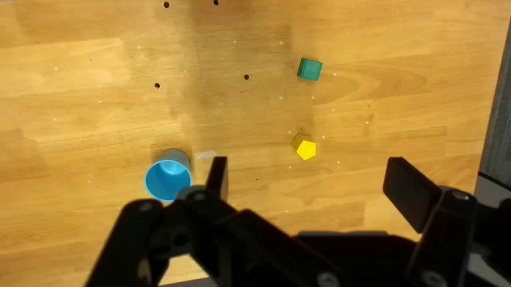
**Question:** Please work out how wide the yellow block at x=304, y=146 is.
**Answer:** about 1.5 inches

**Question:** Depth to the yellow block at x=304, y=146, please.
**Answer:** about 22.0 inches

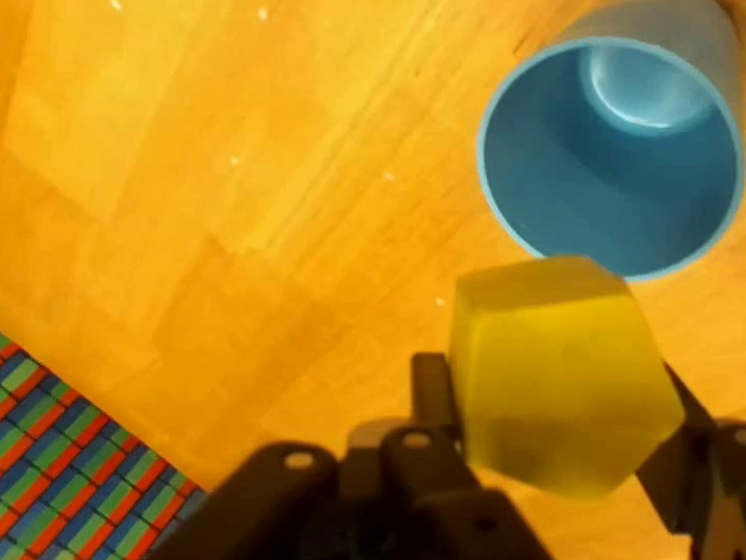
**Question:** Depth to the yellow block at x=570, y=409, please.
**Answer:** about 5.5 inches

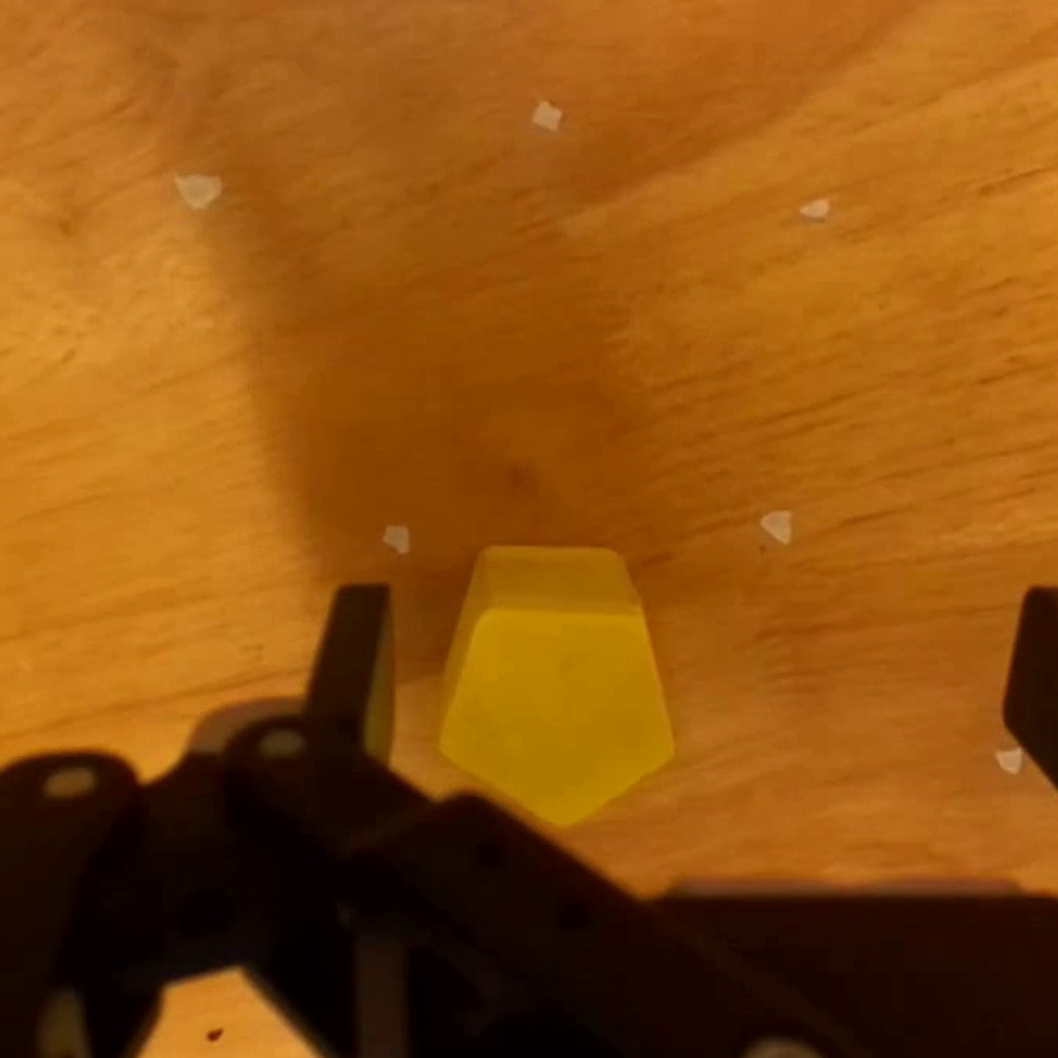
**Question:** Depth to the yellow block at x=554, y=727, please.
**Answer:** about 7.7 inches

